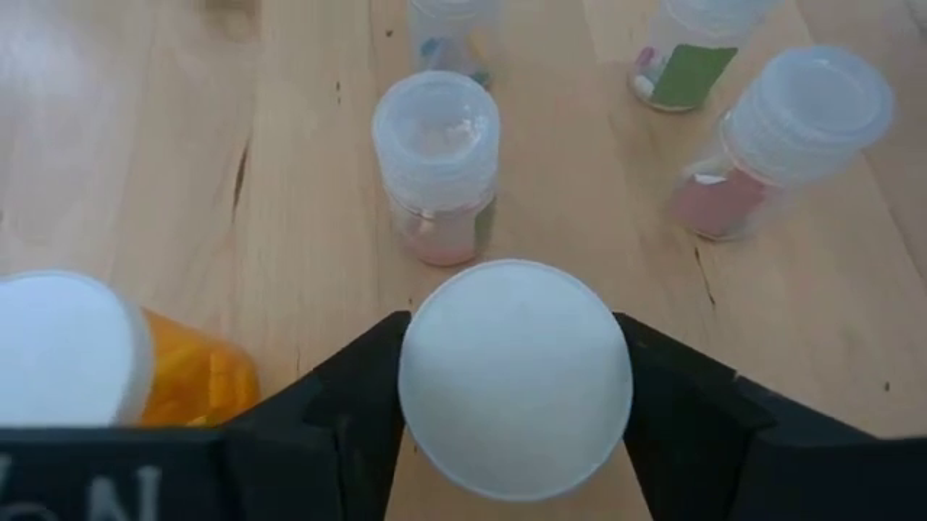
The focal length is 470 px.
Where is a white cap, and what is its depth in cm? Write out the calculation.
Location: (516, 388)
Opposite edges: (399, 380), (630, 380)
Size in the image = 630 − 399 = 231 px
Actual size ≈ 3.8 cm
Distance from the camera = focal length × actual size ÷ size in the image = 470 × 3.8 ÷ 231 = 7.7 cm
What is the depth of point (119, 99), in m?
0.190
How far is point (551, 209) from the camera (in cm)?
17.3
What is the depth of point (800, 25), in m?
0.205
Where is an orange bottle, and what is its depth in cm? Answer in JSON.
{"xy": [105, 366], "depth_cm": 8.6}
